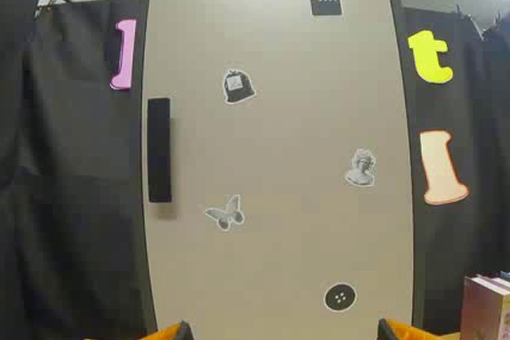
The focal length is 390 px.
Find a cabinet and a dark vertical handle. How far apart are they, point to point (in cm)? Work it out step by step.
Cabinet: pixel (282, 147), depth ≈ 47.5 cm
Dark vertical handle: pixel (159, 149), depth ≈ 45.8 cm
Difference across the image ≈ 15.0 cm
Depth difference = 47.5 − 45.8 = 1.7 cm
Straight-line distance = √(difference across the image² + depth difference²) = √(15.0² + 1.7²) = 15.1 cm
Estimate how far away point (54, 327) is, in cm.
98.7
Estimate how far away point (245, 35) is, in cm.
48.8
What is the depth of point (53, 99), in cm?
117.9
